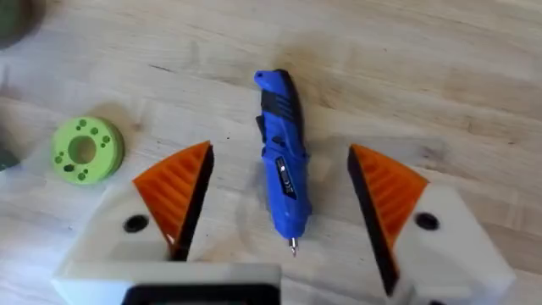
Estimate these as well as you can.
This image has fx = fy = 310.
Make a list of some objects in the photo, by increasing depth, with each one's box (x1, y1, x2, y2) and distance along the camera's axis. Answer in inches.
1. blue electric screwdriver: [254, 69, 312, 257], 14.2 in
2. green plastic ring: [52, 116, 124, 185], 16.3 in

